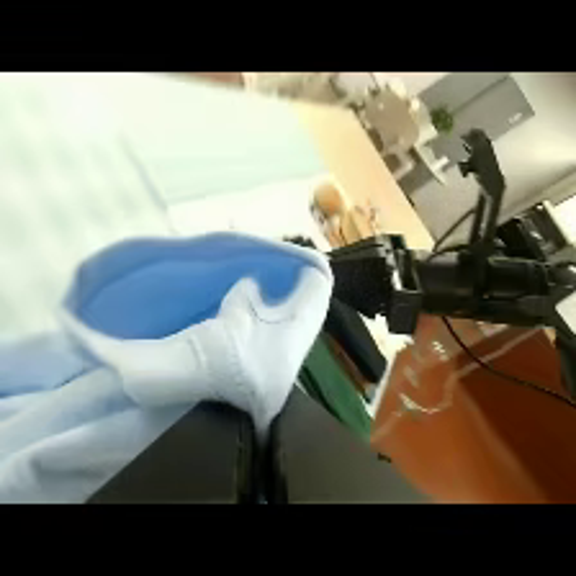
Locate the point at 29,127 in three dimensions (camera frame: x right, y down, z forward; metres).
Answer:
(-0.293, -0.210, 0.757)

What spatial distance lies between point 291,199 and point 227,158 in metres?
0.263

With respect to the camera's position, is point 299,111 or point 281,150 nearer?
point 281,150

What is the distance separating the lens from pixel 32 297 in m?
0.614

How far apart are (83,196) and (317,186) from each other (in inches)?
38.94

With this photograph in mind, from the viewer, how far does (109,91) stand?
0.963 m

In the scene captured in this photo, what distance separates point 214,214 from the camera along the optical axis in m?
1.072

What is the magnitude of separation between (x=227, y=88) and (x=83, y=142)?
696 mm

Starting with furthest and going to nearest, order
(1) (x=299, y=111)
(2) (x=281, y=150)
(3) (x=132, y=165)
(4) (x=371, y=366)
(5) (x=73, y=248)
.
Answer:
1. (1) (x=299, y=111)
2. (2) (x=281, y=150)
3. (4) (x=371, y=366)
4. (3) (x=132, y=165)
5. (5) (x=73, y=248)

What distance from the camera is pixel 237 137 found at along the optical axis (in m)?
1.355

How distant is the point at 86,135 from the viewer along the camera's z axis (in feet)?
2.789

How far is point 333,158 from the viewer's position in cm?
201.5

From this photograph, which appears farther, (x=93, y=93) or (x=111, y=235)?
(x=93, y=93)

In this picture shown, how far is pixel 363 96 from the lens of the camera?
378.4 centimetres

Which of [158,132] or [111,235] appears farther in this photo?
[158,132]

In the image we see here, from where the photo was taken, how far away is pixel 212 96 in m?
1.341

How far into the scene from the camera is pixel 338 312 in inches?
48.80

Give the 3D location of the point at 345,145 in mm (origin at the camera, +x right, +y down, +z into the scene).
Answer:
(283, -560, 2262)

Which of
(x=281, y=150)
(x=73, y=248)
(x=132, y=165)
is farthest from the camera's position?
(x=281, y=150)

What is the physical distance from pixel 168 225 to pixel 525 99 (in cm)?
376.0

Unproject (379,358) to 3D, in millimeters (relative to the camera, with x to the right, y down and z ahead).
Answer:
(239, 131, 1335)

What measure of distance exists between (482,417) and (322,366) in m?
2.794

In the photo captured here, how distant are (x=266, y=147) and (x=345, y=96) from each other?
2539 millimetres
